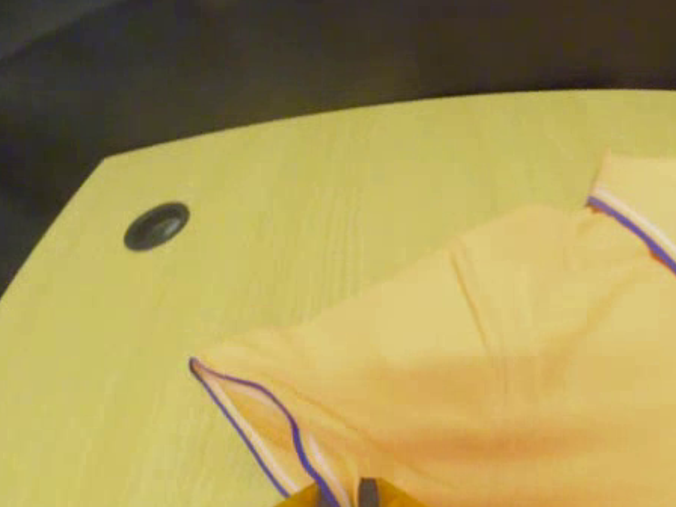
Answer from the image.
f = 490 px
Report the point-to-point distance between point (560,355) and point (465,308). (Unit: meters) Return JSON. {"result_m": 0.053}
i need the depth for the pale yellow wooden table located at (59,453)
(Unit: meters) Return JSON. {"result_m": 0.218}
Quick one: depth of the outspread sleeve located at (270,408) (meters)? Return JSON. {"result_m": 0.179}
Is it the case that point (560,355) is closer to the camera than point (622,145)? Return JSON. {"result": true}
